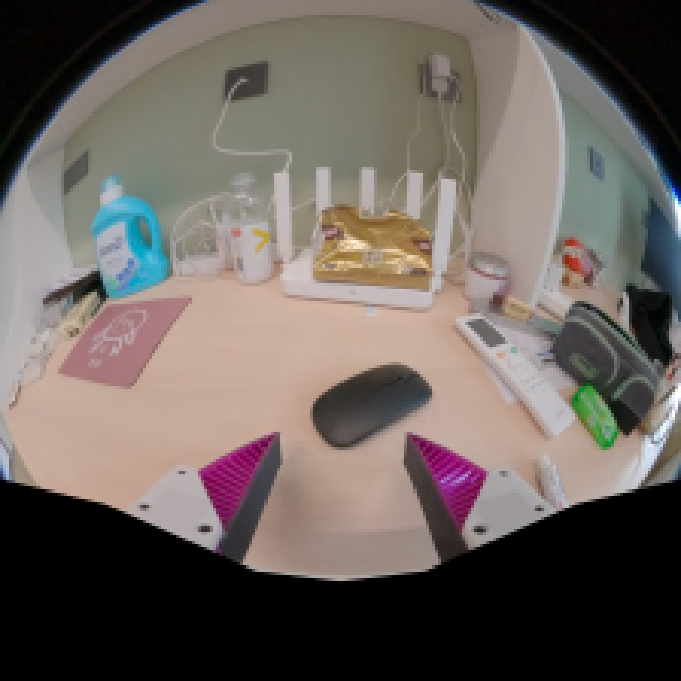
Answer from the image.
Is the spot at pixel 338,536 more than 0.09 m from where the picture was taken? Yes.
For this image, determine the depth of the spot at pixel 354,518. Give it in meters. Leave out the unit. 0.159
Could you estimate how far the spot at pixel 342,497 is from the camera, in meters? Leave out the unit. 0.173
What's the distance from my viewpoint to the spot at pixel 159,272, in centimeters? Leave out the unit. 45.5
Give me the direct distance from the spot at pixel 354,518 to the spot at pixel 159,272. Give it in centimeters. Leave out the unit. 56.4
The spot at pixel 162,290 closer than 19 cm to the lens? No.
